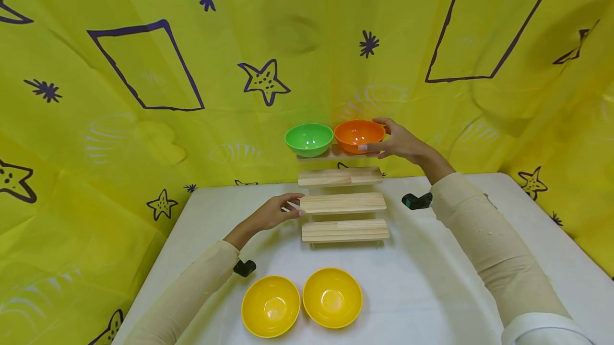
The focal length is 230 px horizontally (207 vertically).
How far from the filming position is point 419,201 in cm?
42.4

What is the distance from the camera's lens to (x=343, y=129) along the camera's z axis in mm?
550

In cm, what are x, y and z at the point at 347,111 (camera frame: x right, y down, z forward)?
(10.5, -16.1, 53.1)

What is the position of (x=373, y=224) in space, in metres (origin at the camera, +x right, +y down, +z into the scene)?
(0.164, 0.133, 0.530)

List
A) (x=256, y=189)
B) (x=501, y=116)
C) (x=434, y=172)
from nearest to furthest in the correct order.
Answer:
(x=434, y=172) < (x=501, y=116) < (x=256, y=189)

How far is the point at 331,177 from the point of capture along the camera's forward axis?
1.803 feet

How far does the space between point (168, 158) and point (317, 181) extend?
441 millimetres

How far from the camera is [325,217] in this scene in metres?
0.702

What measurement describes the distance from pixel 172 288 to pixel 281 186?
1.382 feet

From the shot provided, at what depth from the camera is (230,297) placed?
1.607 ft

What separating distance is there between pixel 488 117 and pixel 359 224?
417 millimetres

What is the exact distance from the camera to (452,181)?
0.372m

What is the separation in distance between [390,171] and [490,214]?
365 mm

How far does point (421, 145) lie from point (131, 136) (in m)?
0.665

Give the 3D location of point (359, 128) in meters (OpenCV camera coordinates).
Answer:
(0.134, -0.119, 0.540)

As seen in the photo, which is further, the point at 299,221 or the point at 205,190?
the point at 205,190

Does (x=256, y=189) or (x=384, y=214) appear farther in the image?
(x=256, y=189)

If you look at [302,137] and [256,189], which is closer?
[302,137]

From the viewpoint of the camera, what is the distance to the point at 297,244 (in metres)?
0.573

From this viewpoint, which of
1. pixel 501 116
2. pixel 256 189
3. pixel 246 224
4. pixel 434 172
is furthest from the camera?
pixel 256 189

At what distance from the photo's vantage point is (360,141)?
0.538 metres

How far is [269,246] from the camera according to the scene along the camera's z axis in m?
0.575

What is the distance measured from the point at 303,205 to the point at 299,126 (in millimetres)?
208
